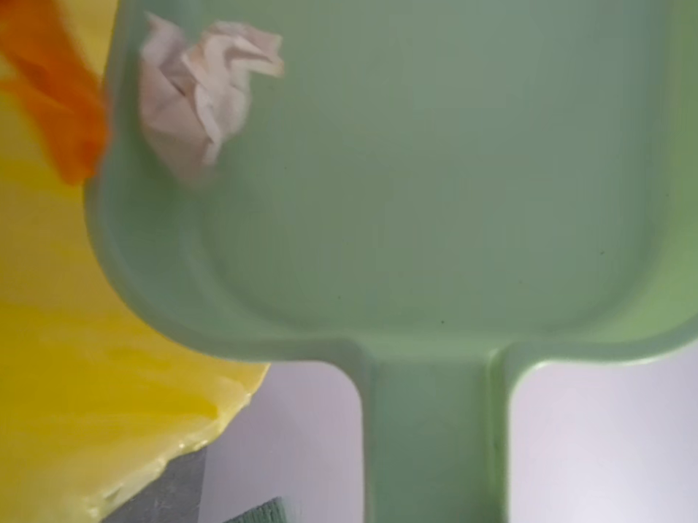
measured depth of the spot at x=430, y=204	0.126 m.
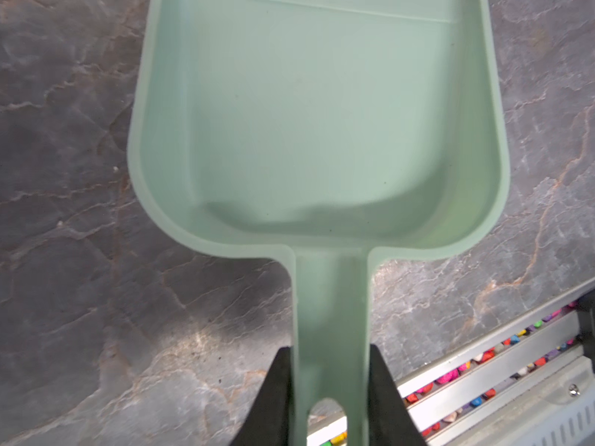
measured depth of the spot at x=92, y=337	0.136 m.
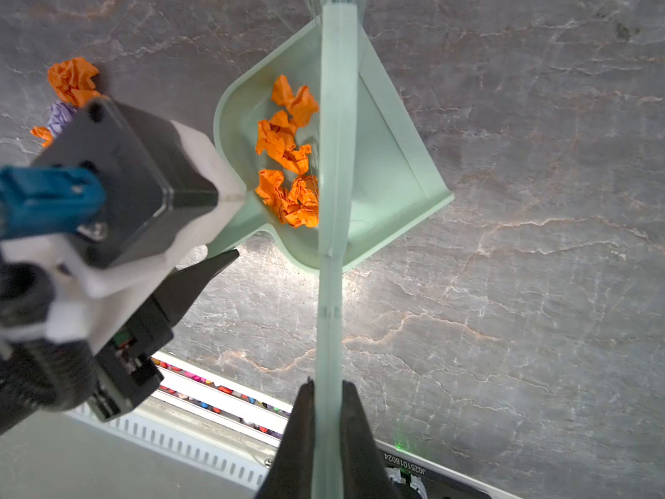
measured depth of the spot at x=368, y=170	0.212 m.
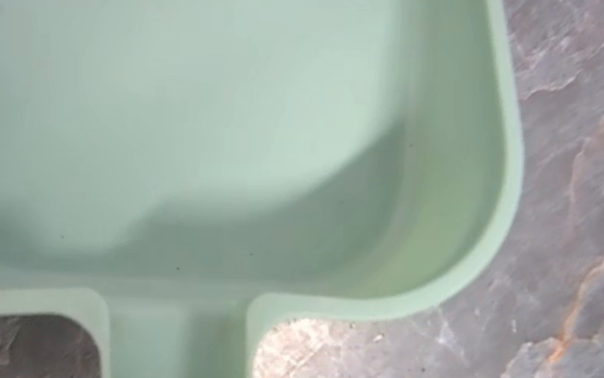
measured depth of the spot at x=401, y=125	0.142 m.
